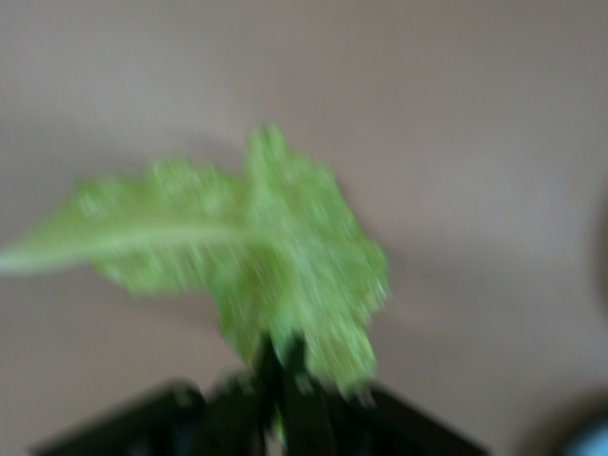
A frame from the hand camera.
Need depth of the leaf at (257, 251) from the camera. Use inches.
5.8 inches
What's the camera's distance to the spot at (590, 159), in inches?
9.8 inches
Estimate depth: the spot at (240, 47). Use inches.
8.9 inches
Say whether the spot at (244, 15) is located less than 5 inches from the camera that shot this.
nope
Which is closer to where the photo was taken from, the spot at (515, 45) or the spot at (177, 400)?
the spot at (177, 400)
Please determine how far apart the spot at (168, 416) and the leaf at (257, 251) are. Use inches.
2.6 inches
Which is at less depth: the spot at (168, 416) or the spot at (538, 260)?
the spot at (168, 416)
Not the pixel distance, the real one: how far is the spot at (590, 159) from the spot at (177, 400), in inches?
11.4 inches
